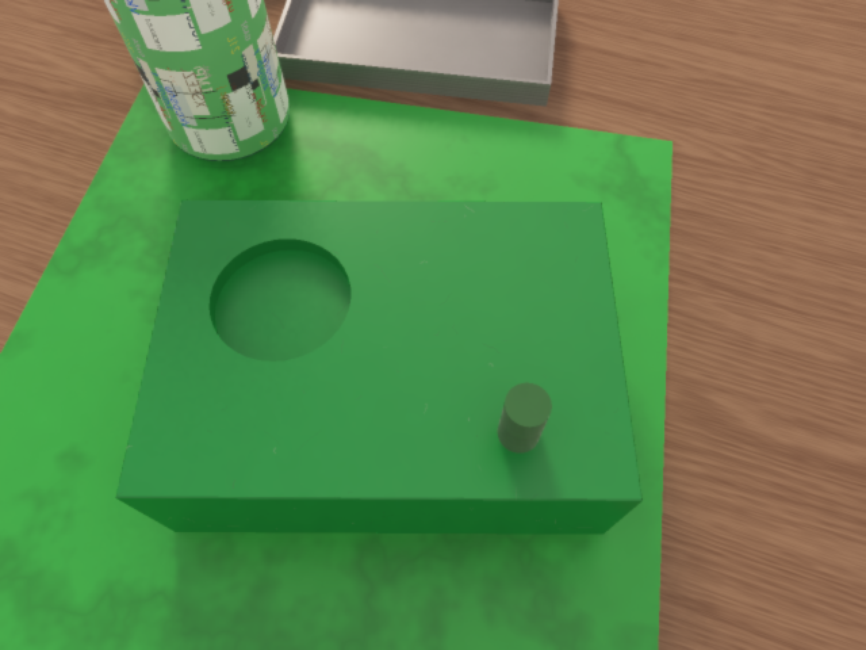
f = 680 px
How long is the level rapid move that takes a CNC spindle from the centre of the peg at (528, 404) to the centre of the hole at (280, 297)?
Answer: 4.0 in
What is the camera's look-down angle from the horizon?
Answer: 62 degrees
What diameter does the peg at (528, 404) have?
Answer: 0.6 in
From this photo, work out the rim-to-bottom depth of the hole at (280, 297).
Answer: 0.3 in
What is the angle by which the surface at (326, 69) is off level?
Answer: 90 degrees
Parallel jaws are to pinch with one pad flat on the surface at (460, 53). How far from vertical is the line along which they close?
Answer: 0 degrees
